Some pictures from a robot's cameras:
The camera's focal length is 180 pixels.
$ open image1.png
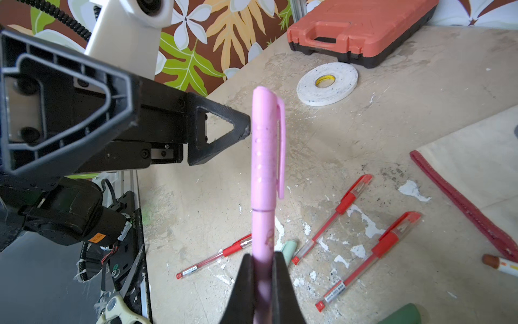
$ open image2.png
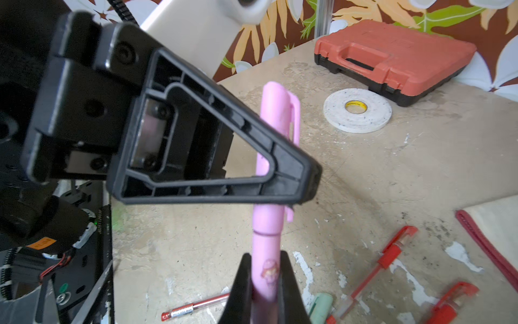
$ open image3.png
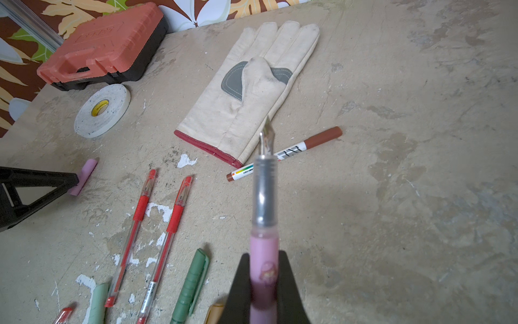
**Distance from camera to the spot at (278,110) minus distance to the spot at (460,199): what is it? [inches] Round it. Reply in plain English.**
With the spot at (460,199) set to zero depth, the spot at (278,110) sits at 4 inches.

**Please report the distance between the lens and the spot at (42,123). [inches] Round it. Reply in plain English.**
From the lens, the spot at (42,123) is about 16 inches away.

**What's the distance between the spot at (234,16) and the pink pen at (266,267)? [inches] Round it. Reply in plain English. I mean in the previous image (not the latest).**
From the spot at (234,16) to the pink pen at (266,267) it is 5 inches.

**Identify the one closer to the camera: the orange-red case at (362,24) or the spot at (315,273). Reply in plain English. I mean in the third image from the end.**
The nearer to the camera, of the orange-red case at (362,24) and the spot at (315,273), is the spot at (315,273).

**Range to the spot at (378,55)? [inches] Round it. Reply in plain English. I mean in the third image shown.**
Judging by eye, the spot at (378,55) is 10 inches from the camera.

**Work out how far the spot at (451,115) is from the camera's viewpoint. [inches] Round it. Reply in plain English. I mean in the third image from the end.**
The picture puts the spot at (451,115) at a depth of 10 inches.

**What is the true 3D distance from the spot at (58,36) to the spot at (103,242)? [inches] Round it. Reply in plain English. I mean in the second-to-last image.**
Between the spot at (58,36) and the spot at (103,242), the distance is 12 inches.

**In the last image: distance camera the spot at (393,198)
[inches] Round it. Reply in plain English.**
In camera coordinates, the spot at (393,198) has a depth of 7 inches.

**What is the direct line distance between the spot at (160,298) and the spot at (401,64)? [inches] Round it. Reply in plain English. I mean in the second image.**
In the real scene, the spot at (160,298) and the spot at (401,64) are separated by 20 inches, point to point.

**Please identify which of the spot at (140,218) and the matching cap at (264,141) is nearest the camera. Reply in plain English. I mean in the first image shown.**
Comparing how far the spot at (140,218) and the matching cap at (264,141) are from the camera, the nearer is the matching cap at (264,141).

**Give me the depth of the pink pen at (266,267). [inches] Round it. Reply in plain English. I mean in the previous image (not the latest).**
The picture puts the pink pen at (266,267) at a depth of 3 inches.

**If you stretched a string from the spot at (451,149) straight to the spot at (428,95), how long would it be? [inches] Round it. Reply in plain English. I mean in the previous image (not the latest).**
Straight-line distance, the spot at (451,149) to the spot at (428,95): 5 inches.

